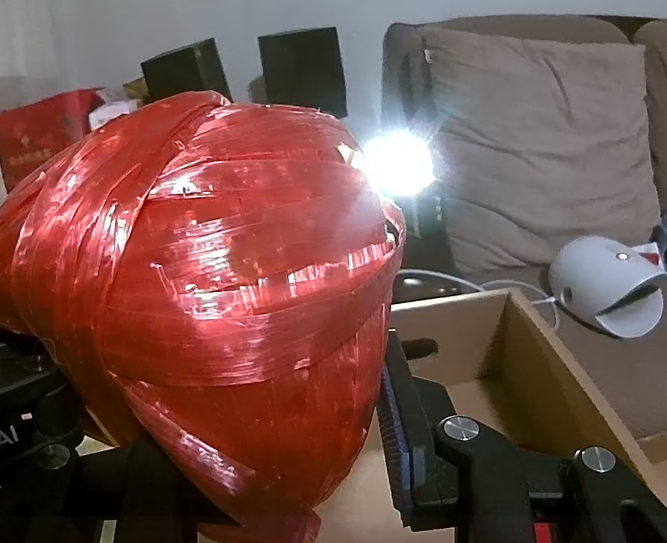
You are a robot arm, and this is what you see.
Query: Is the camera more than 20 cm away from the cardboard box seen at [551, 378]?
(A) No
(B) Yes
Result: (B) Yes
Query: Is the camera more than 4 cm away from the spot at pixel [218, 360]?
(A) No
(B) Yes
Result: (B) Yes
Query: Is the camera more than 60 cm away from the spot at pixel [556, 222]?
(A) No
(B) Yes
Result: (B) Yes
Query: Is the camera more than 10 cm away from the spot at pixel [321, 375]?
(A) No
(B) Yes
Result: (A) No
Query: Is the camera more than 59 cm away from the spot at pixel [613, 45]?
(A) Yes
(B) No
Result: (A) Yes
Query: Is the camera more than 4 cm away from the spot at pixel [305, 384]?
(A) No
(B) Yes
Result: (B) Yes
